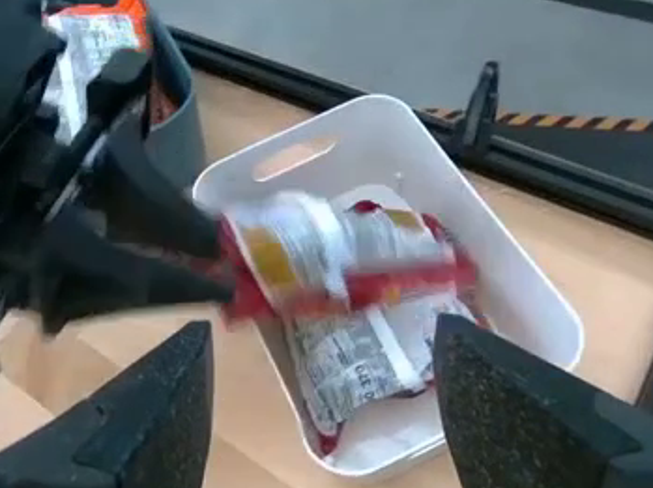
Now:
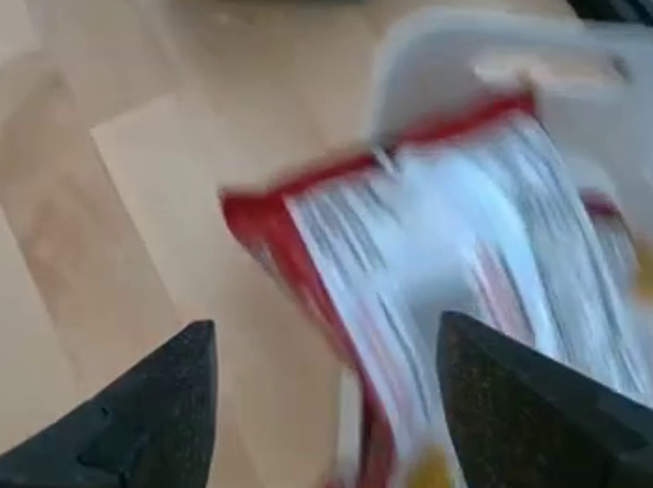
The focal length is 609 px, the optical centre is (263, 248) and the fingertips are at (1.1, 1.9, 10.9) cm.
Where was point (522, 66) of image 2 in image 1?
[275, 162]
